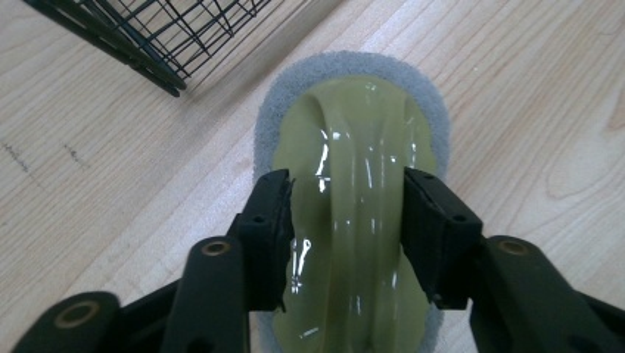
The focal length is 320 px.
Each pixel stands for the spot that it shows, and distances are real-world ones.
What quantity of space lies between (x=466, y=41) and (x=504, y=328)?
0.438 feet

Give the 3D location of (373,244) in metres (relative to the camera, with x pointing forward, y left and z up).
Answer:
(0.088, -0.017, -0.019)

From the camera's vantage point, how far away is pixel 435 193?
0.270ft

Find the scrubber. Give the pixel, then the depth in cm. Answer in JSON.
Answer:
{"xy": [354, 133], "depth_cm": 9.1}

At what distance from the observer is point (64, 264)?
14.8 centimetres

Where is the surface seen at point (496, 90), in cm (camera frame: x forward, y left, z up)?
(14.8, -8.5, 4.0)

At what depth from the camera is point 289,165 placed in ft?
0.354

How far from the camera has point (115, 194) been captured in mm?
149

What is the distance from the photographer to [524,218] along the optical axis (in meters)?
0.146

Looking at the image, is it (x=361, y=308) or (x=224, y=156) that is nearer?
(x=361, y=308)

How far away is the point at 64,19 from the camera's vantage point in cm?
7.6

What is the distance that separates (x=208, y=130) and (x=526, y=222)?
0.153m

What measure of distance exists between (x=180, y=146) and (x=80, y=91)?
0.055 metres

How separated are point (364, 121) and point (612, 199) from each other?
137 mm

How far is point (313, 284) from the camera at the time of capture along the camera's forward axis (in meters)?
0.098

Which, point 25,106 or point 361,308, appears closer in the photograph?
point 361,308

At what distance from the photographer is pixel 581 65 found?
148 mm

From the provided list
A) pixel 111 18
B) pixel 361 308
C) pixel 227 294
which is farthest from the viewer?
pixel 111 18
